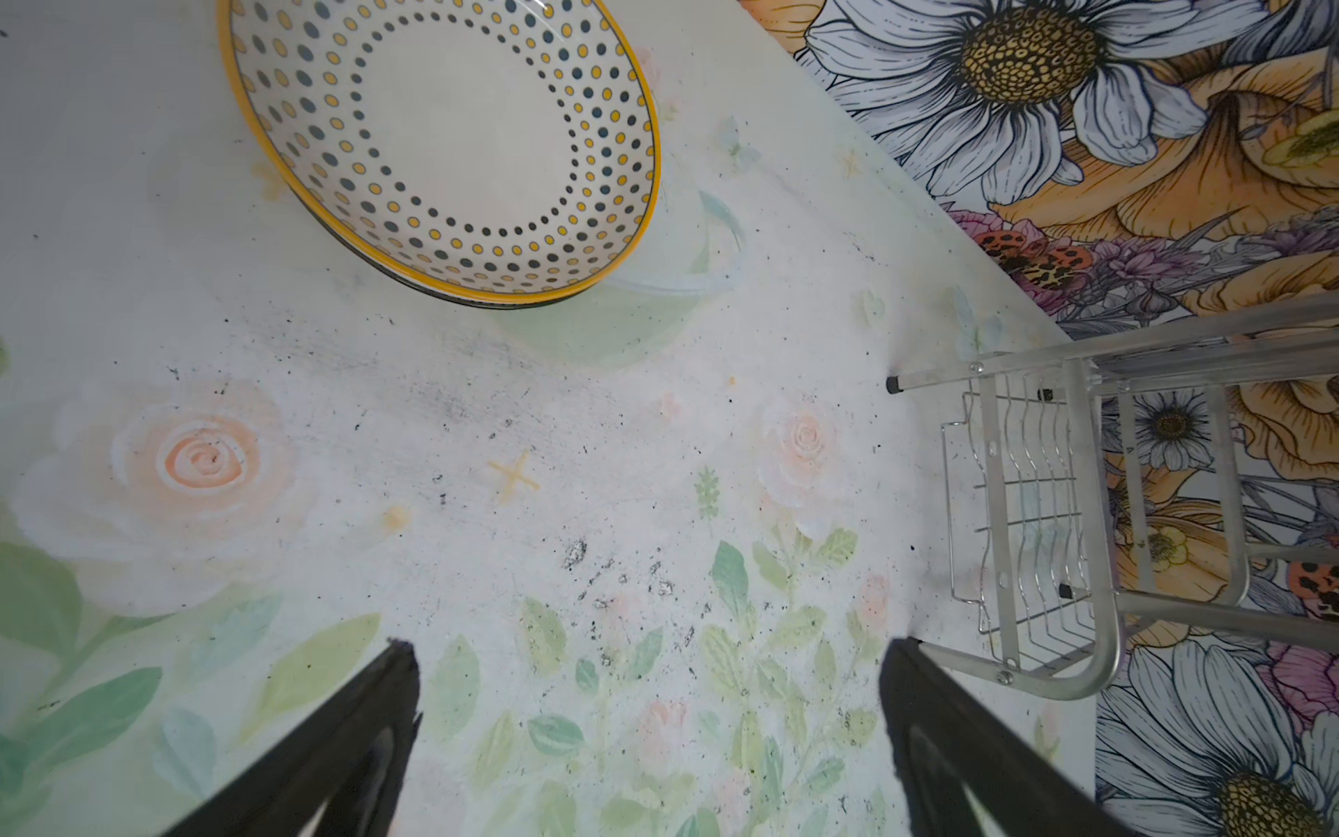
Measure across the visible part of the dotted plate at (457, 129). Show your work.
Physical size ~ 19.4 cm
Opposite edges: (268, 153), (657, 153)
Apparent size = 657 - 268 = 389 px
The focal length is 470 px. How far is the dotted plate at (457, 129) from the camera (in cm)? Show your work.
Distance = focal length * physical size / apparent size = 470 * 19.4 / 389 = 23.4 cm
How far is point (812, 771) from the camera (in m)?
0.363
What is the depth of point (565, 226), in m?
0.282
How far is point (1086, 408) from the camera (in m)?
0.326
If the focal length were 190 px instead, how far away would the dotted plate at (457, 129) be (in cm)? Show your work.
Distance = focal length * physical size / apparent size = 190 * 19.4 / 389 = 9.5 cm
